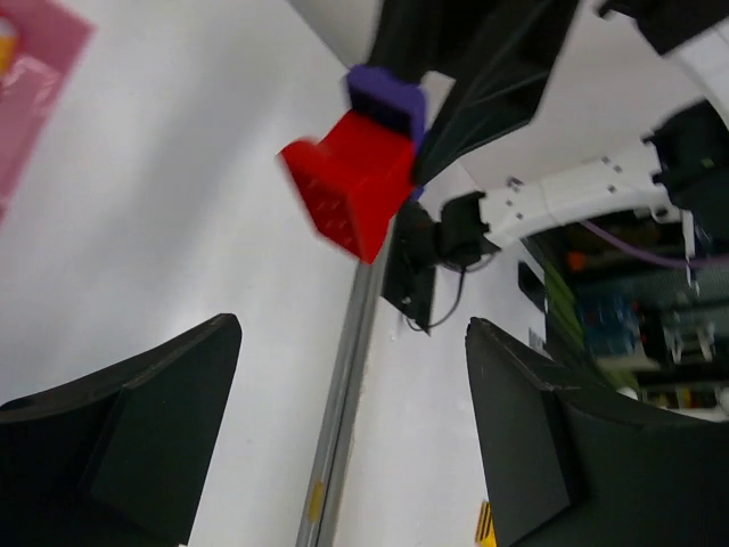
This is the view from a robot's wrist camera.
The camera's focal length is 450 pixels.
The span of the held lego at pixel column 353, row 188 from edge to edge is 5.0 cm.
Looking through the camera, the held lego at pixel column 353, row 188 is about 14.9 cm away.
